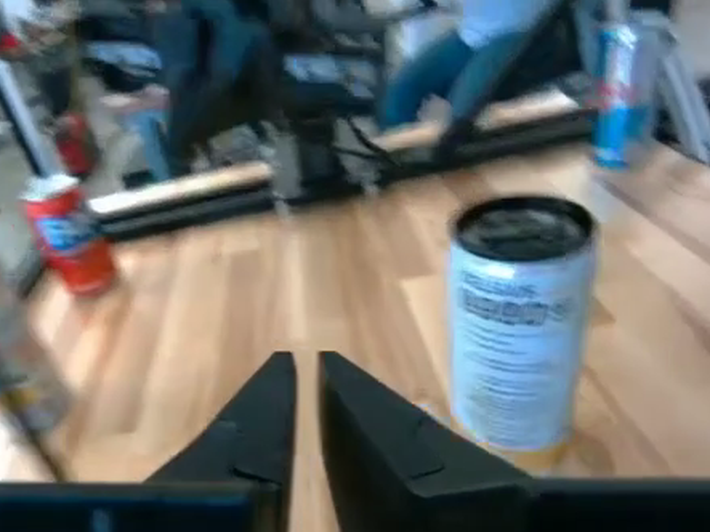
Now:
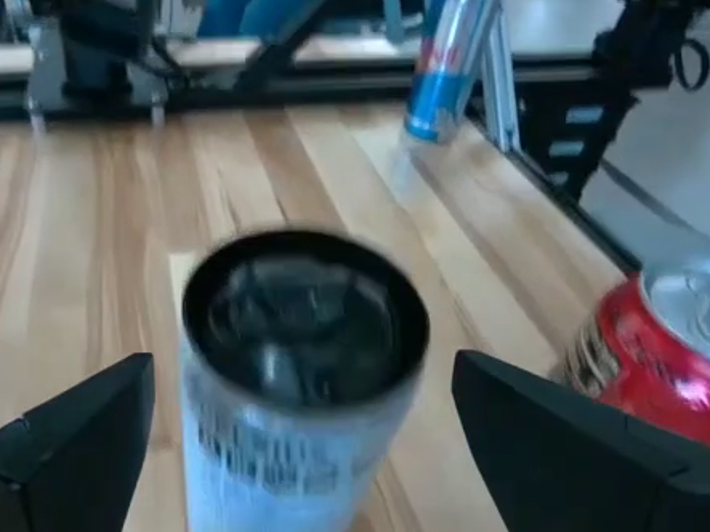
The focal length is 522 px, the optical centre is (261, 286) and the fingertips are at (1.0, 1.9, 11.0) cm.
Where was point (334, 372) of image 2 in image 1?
[542, 250]
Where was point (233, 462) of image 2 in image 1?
[483, 309]
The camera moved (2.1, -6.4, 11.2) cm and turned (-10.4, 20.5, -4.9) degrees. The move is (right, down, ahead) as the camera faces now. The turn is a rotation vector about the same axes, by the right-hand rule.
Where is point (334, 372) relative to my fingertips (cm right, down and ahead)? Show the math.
Same point in image 1: (542, 250)
Lens distortion: small
With the camera's turn undone = (542, 250) rotated by (10.4, -20.5, 4.9) degrees = (342, 176)
Disparity in y = 176 − 372 = -196 px
Pixels from centre = 176 − 286 = -110 px
Depth = (focal length × move down − pixels from centre × move ahead) / disparity = (522 × (-6.4) − (-110) × 11.2) / (-196) = (-3340.8 − (-1232)) / (-196) = -2108.8 / (-196) = 10.8 cm
Right of the camera = (x − centre x) × depth / focal length = (334 − 261) × 10.8 / 522 = 1.5 cm
Down from the camera = (y − centre y) × depth / focal length = (372 − 286) × 10.8 / 522 = 1.8 cm
From the fingertips = (right, down, depth) − fingertips = (1.5, 1.8, 10.8) − (1.0, 1.9, 11.0) = (0.5, -0.1, -0.2) cm
Between the fingers? yes
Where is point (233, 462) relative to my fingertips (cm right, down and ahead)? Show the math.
Same point in image 1: (483, 309)
Lens distortion: small
With the camera's turn undone = (483, 309) rotated by (10.4, -20.5, 4.9) degrees = (286, 225)
Disparity in y = 225 − 462 = -237 px
Pixels from centre = 225 − 286 = -61 px
Depth = (focal length × move down − pixels from centre × move ahead) / disparity = (522 × (-6.4) − (-61) × 11.2) / (-237) = (-3340.8 − (-683.2)) / (-237) = -2657.6 / (-237) = 11.2 cm
Right of the camera = (x − centre x) × depth / focal length = (233 − 261) × 11.2 / 522 = -0.6 cm
Down from the camera = (y − centre y) × depth / focal length = (462 − 286) × 11.2 / 522 = 3.8 cm
From the fingertips = (right, down, depth) − fingertips = (-0.6, 3.8, 11.2) − (1.0, 1.9, 11.0) = (-1.6, 1.9, 0.2) cm
Between the fingers? no
